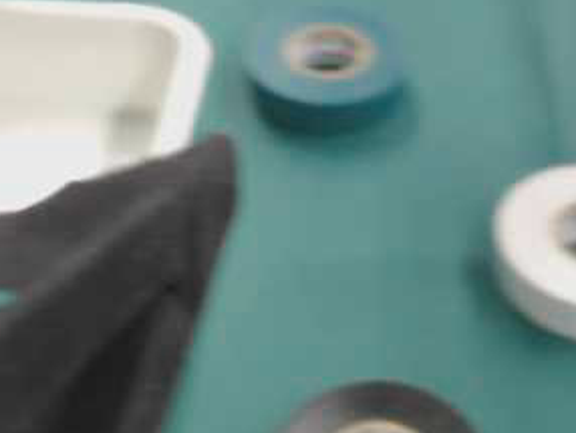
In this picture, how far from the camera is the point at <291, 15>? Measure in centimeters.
58
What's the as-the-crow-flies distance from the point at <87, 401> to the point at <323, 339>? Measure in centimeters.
33
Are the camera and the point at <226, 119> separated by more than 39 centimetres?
Yep.
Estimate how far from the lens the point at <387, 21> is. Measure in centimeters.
61
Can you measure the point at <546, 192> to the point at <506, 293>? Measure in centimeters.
5
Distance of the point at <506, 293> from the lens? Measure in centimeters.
48
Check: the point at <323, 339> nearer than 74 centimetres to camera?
Yep.
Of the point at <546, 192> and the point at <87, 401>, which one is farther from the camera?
point at <546, 192>
